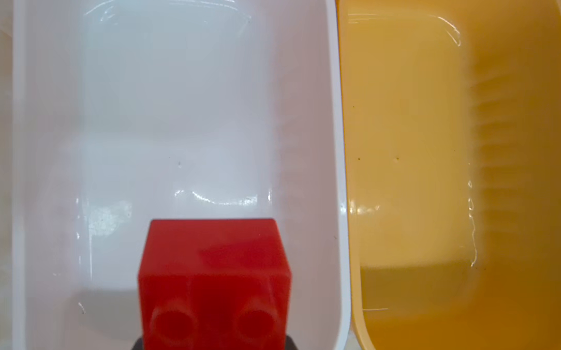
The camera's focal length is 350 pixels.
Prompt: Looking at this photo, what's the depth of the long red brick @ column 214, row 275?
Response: The long red brick @ column 214, row 275 appears at a camera distance of 67 mm.

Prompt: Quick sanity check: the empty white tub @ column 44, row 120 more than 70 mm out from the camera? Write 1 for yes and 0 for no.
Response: 1

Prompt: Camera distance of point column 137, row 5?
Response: In this image, the depth of point column 137, row 5 is roughly 213 mm.

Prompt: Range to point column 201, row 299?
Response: The camera sees point column 201, row 299 at a depth of 68 mm.

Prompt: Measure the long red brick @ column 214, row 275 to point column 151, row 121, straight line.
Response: Point column 151, row 121 lies at a distance from the long red brick @ column 214, row 275 of about 174 mm.

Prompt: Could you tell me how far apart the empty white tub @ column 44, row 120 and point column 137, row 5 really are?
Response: Measured in 3D, the distance from the empty white tub @ column 44, row 120 to point column 137, row 5 is 99 mm.

